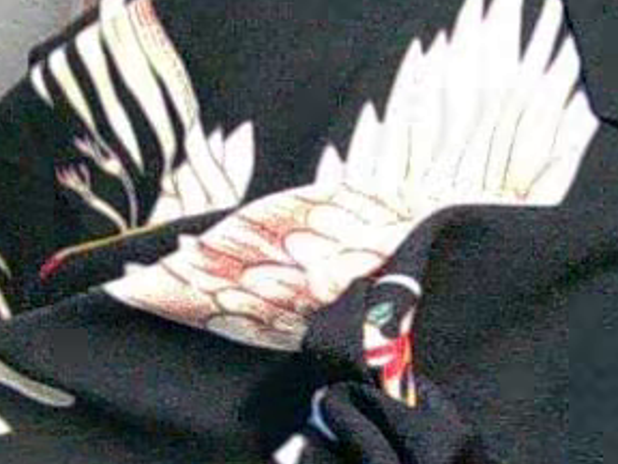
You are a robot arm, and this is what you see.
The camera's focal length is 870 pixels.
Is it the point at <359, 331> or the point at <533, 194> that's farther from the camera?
The point at <533, 194>.
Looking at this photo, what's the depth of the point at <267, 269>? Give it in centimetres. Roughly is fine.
12 cm.
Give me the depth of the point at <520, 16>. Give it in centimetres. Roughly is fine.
14 cm.
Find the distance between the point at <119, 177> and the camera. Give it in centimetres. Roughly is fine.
16 cm.
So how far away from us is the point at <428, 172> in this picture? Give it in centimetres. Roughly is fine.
13 cm.
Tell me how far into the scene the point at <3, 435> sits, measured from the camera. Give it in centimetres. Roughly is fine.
13 cm.
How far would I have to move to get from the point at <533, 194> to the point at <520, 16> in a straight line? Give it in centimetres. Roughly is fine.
3 cm.
